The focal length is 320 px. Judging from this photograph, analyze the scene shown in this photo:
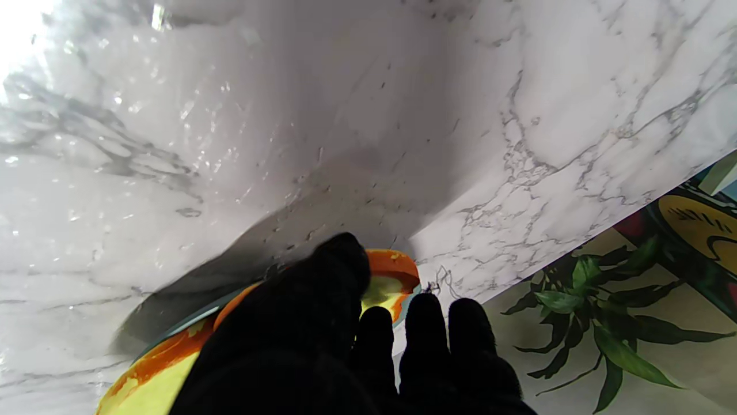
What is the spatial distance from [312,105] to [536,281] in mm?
714

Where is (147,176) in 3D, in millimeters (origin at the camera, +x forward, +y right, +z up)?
(95, -65, 13)

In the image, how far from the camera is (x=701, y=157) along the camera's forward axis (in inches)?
12.83

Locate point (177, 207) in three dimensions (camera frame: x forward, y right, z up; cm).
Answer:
(10.8, -6.4, 0.5)

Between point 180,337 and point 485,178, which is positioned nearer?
point 180,337

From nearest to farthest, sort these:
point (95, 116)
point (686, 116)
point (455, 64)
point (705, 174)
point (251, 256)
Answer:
point (95, 116)
point (455, 64)
point (251, 256)
point (686, 116)
point (705, 174)

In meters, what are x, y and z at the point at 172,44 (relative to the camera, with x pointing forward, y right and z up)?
(0.073, -0.044, 0.041)

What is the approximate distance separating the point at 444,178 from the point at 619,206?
0.297 metres

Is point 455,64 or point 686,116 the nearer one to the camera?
point 455,64

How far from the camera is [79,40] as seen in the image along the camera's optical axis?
0.215ft

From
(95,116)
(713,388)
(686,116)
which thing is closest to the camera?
(95,116)

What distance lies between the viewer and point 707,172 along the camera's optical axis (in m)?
0.566

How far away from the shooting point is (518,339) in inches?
25.40

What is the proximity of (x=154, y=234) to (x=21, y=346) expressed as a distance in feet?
0.276

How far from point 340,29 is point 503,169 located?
0.423ft

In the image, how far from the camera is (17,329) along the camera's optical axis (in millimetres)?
120

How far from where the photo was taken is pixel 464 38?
104mm

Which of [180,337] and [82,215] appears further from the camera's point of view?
[180,337]

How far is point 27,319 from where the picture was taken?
0.388 ft

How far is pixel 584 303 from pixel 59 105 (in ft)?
2.474

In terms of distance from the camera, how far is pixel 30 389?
0.154 metres

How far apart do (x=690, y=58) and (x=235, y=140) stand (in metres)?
0.242

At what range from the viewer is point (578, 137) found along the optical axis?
0.186m
